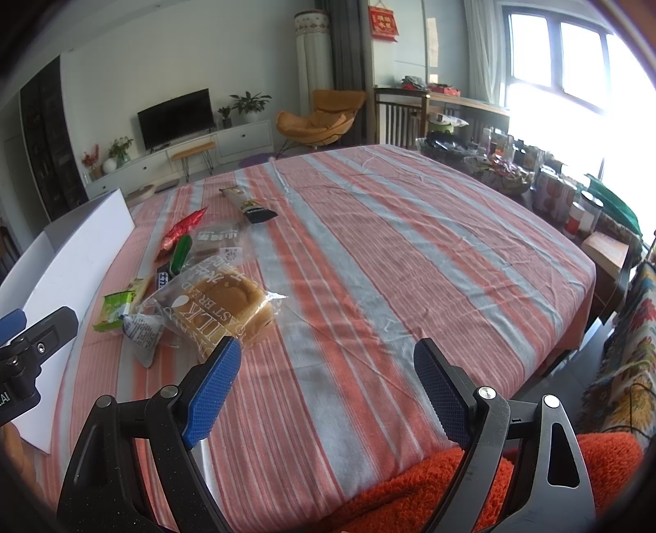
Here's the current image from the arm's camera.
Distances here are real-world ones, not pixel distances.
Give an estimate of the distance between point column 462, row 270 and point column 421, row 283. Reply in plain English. Going straight from point column 462, row 270 to point column 421, row 283 covers 6.1cm.
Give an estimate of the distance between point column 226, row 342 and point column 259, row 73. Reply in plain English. Going straight from point column 226, row 342 to point column 259, row 73 covers 312.6cm.
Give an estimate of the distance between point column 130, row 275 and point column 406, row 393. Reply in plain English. Going straight from point column 130, row 275 to point column 406, row 393 covers 39.9cm.
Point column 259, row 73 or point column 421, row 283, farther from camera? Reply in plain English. In this photo, of point column 259, row 73 and point column 421, row 283, the more distant one is point column 259, row 73.
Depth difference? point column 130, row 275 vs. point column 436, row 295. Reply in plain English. Point column 130, row 275 is more remote from the camera than point column 436, row 295 by 6.1cm.
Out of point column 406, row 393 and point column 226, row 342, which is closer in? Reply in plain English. Out of point column 406, row 393 and point column 226, row 342, closest to the camera is point column 226, row 342.
